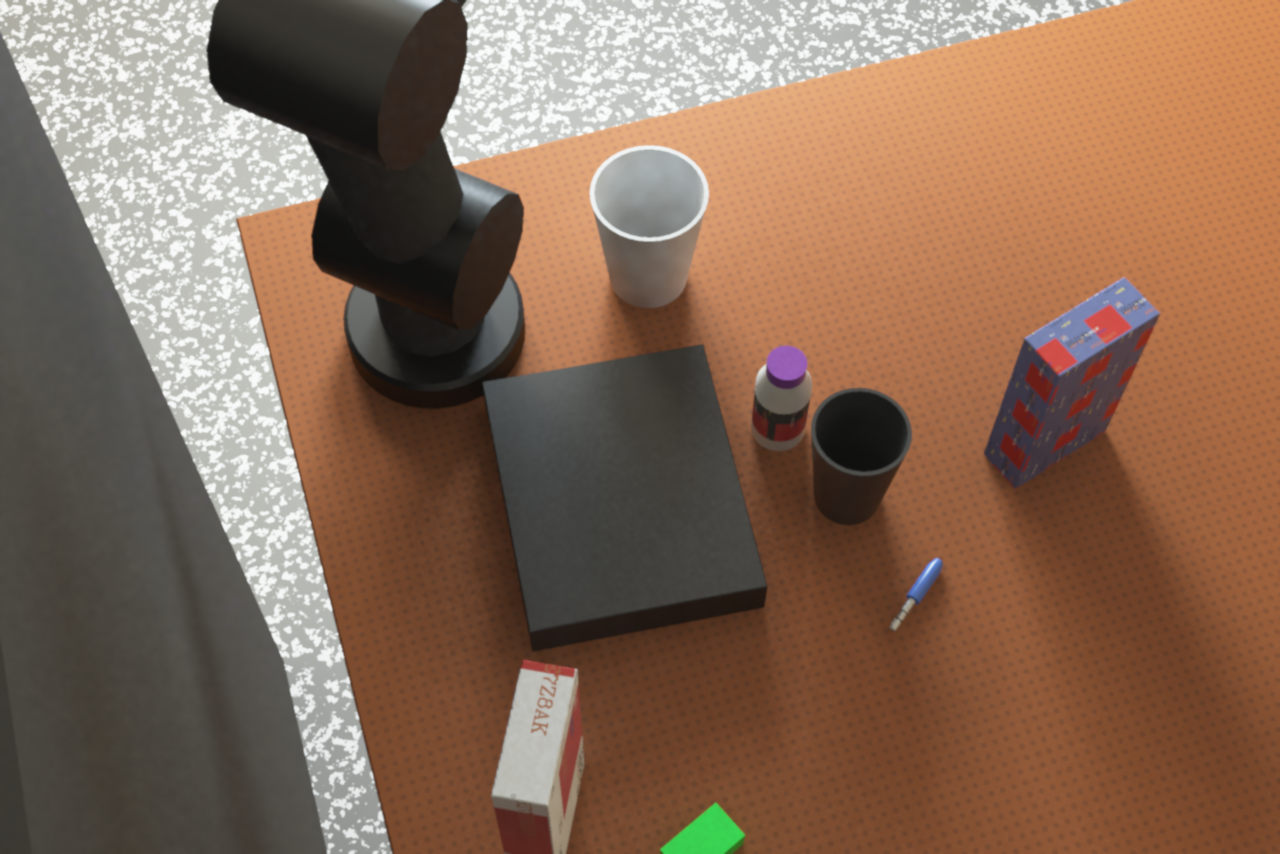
> 6 feet: is the cup located at column 648, row 209 farther than that from the camera?
no
> i need the depth for the box located at column 622, row 497
No need to be exact. Don't use digits.
four feet
> Which has the larger depth value, the bottle located at column 781, row 399 or the point at column 334, row 130?
the bottle located at column 781, row 399
> Who is nearer to the camera, the point at column 1161, row 249 or the point at column 569, row 769?
the point at column 569, row 769
